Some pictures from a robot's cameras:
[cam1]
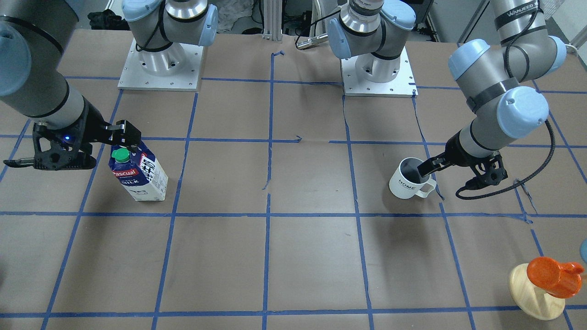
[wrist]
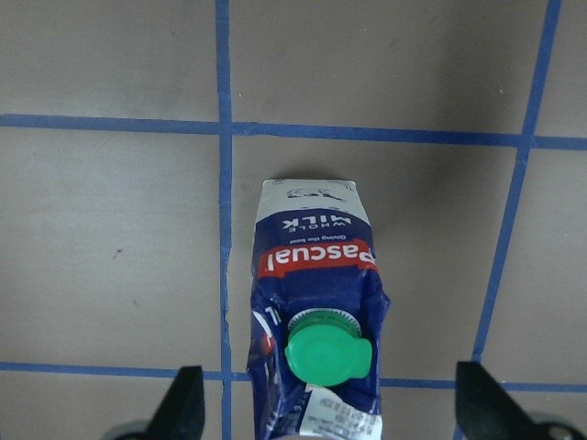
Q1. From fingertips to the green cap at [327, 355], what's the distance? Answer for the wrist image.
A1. about 16mm

